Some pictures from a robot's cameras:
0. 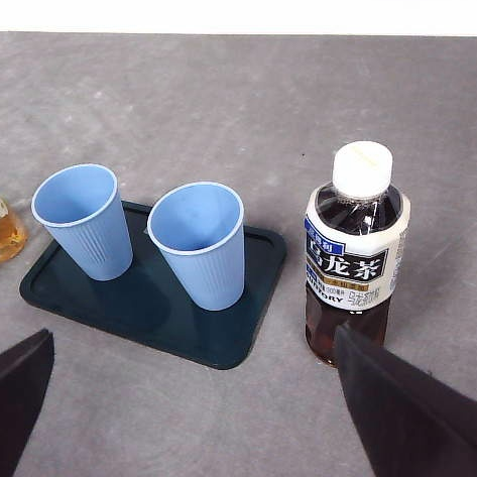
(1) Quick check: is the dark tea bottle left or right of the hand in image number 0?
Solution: right
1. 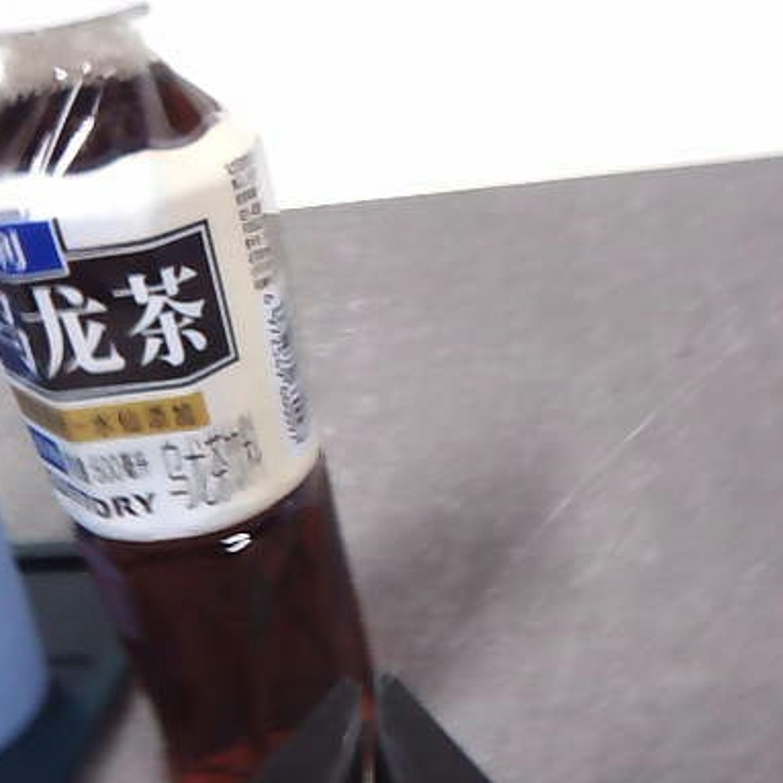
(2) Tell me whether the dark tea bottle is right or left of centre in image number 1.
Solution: left
